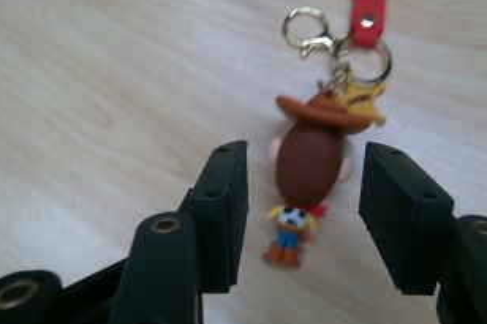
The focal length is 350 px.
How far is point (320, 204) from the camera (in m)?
0.15
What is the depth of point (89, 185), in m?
0.16
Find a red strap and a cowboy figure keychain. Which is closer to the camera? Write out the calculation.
Red strap: at (369, 0), depth ≈ 18.1 cm
Cowboy figure keychain: at (307, 176), depth ≈ 13.6 cm
Depths: 13.6 < 18.1
Closer to the camera: cowboy figure keychain
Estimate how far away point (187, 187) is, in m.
0.16
